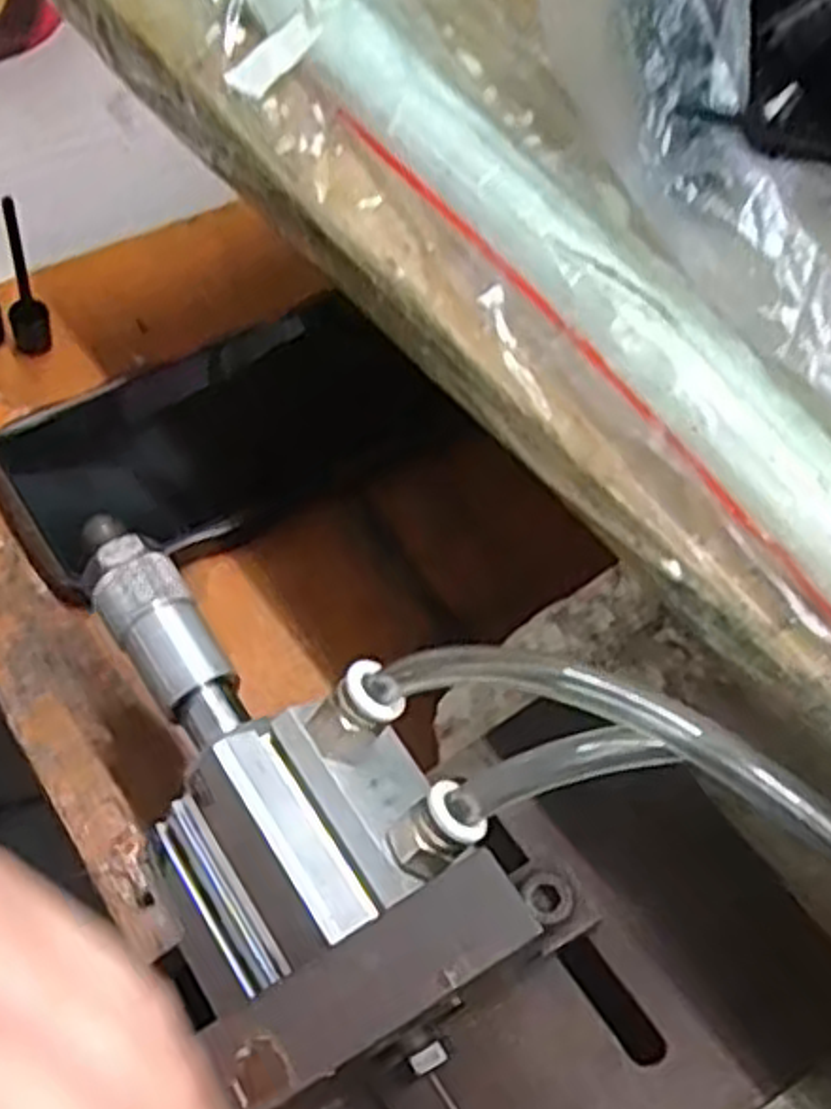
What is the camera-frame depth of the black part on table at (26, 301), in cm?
39.3
